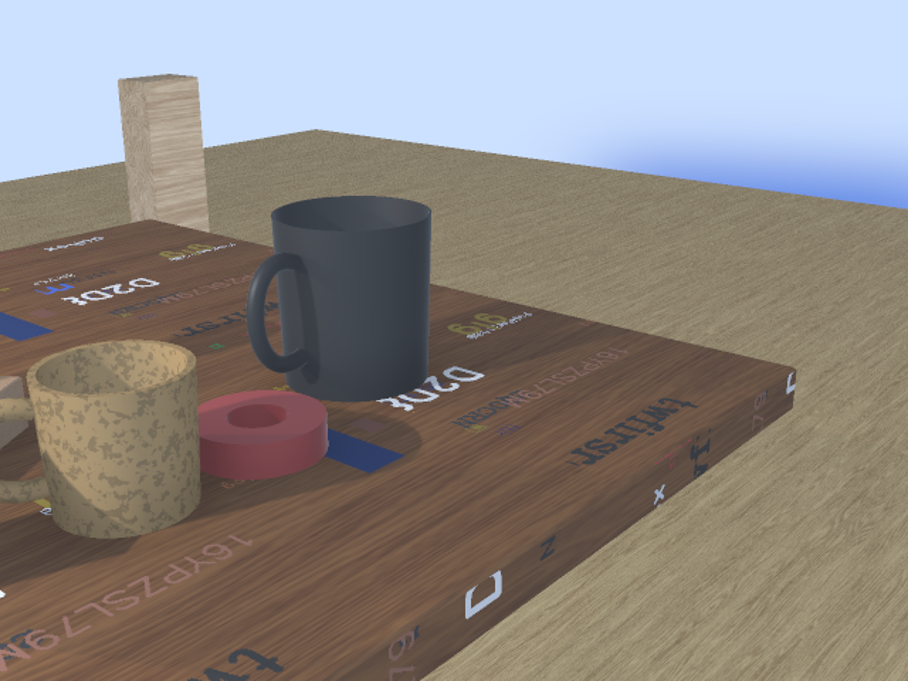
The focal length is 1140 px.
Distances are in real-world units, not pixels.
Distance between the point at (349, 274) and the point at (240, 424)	102 mm
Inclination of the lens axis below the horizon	19 deg
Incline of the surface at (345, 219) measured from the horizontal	88 deg
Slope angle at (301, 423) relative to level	0 deg
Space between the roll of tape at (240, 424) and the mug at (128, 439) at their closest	9 mm
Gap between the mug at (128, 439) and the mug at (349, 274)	75 mm
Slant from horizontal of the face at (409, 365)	88 deg
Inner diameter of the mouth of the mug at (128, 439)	66 mm
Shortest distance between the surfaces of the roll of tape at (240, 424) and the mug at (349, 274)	16 mm
